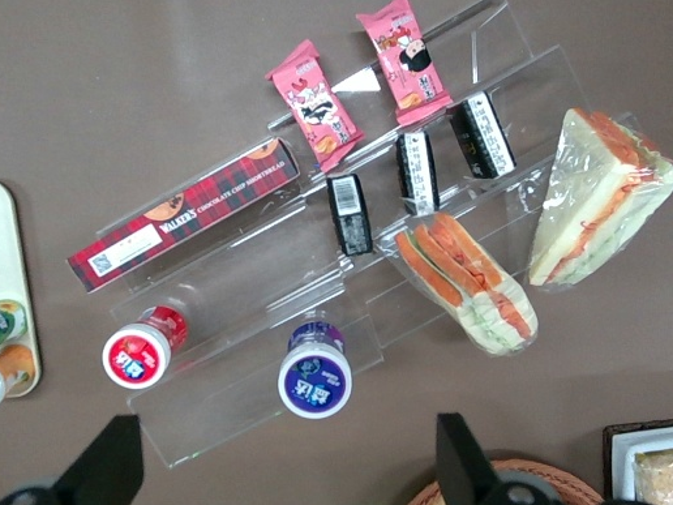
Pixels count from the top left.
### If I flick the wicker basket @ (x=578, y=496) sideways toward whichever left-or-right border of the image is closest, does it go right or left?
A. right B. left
A

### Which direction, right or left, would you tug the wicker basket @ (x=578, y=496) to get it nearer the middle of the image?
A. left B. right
A

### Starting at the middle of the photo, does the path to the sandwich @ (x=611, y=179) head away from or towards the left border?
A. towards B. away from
B

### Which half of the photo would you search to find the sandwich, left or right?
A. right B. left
A

